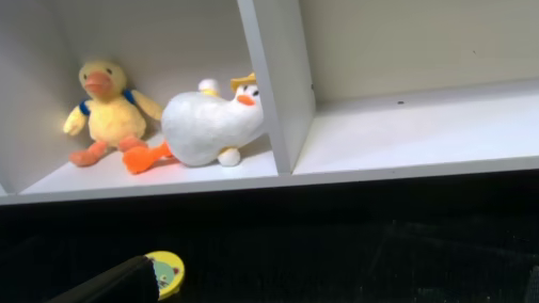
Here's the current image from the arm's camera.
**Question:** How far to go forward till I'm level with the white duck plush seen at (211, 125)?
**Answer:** Estimated 242 mm.

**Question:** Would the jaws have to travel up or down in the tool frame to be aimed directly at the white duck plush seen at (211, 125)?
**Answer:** Go down.

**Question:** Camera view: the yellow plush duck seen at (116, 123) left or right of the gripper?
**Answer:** Left, I think.

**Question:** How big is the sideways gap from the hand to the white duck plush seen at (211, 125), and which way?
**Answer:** Should be 113 mm to the left.

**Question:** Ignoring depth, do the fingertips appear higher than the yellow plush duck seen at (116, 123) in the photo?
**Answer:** No.

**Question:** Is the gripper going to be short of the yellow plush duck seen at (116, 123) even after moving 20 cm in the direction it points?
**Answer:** yes

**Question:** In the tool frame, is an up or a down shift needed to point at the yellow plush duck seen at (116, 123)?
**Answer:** Go down.

